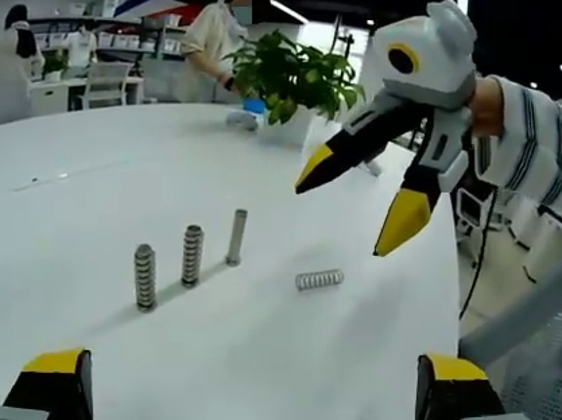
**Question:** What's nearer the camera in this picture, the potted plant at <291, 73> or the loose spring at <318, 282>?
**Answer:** The loose spring

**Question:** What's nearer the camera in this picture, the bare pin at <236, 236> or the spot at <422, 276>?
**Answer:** The bare pin at <236, 236>

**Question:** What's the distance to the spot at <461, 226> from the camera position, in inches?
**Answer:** 96.7 inches

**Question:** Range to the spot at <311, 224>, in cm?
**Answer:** 40.8 centimeters

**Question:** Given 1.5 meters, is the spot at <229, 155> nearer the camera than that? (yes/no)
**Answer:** Yes

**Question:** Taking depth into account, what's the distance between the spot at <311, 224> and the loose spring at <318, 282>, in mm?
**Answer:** 136 millimeters

